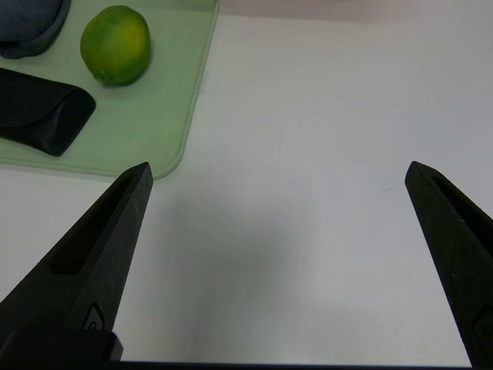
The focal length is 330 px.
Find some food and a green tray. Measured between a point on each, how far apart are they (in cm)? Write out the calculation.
Food: at (115, 41), depth ≈ 31.0 cm
Green tray: at (135, 130), depth ≈ 33.9 cm
Difference across the image ≈ 7.8 cm
Depth difference = 33.9 - 31.0 = 2.9 cm
Total distance = √(difference across the image² + depth difference²) = √(7.8² + 2.9²) = 8.3 cm
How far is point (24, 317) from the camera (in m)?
0.061
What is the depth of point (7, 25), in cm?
34.1
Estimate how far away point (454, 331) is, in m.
0.262
